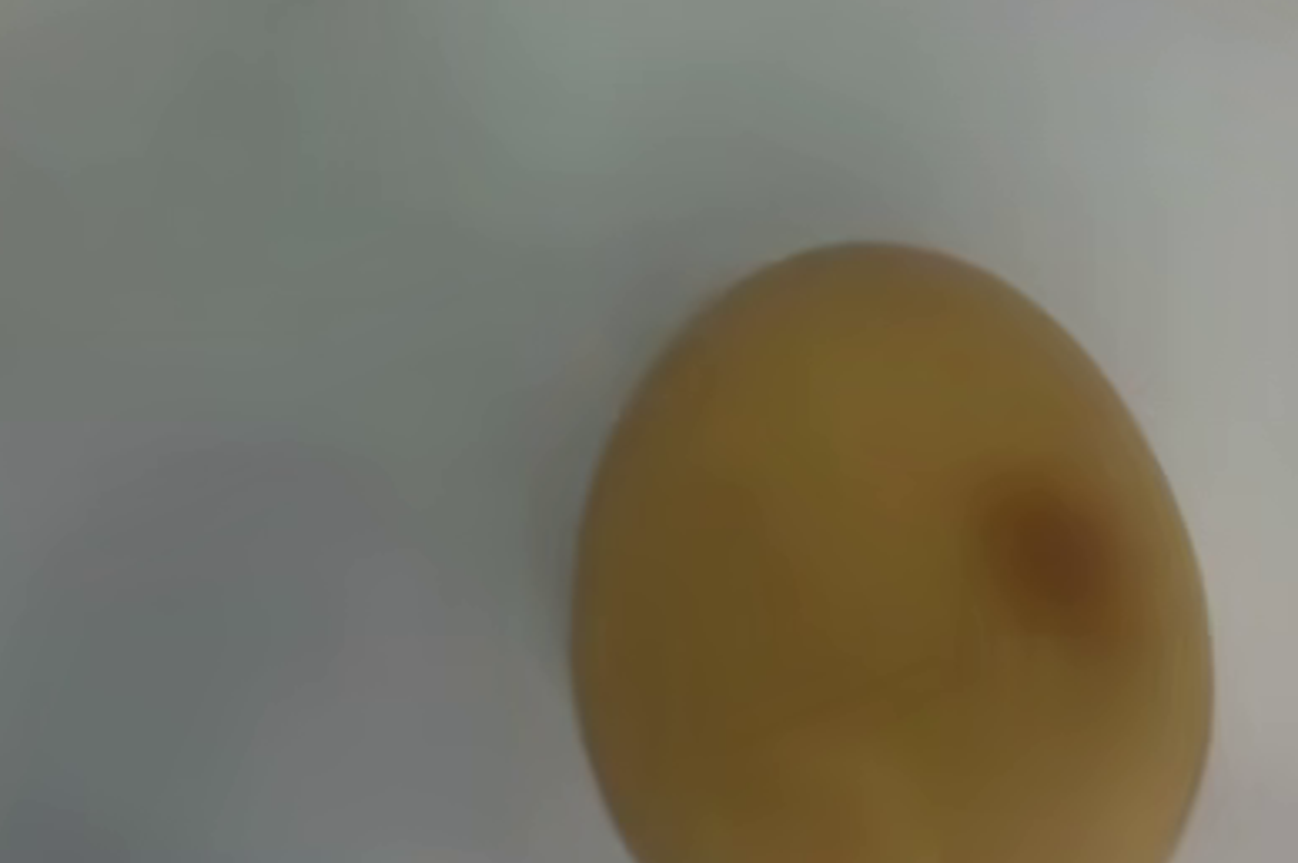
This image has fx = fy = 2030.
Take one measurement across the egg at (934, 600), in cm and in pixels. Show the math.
Physical span ≈ 5.8 cm
Edge pixels: (577, 600), (1202, 600)
Apparent span = 1202 − 577 = 625 px
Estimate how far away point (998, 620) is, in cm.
17.1
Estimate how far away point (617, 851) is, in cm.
22.7
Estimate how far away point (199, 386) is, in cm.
24.9
